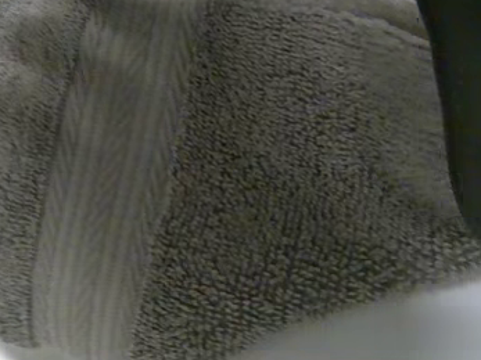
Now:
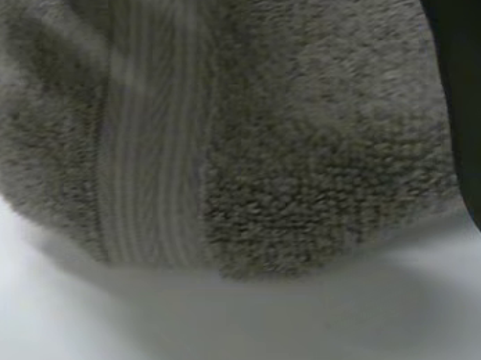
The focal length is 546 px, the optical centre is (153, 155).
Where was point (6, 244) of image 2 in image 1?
out of view
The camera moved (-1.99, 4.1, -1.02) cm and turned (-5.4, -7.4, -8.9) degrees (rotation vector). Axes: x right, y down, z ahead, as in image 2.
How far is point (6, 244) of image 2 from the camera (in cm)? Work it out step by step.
Match in image 1: out of view, so can't triangulate
Depth by eye ≈ 34.5 cm
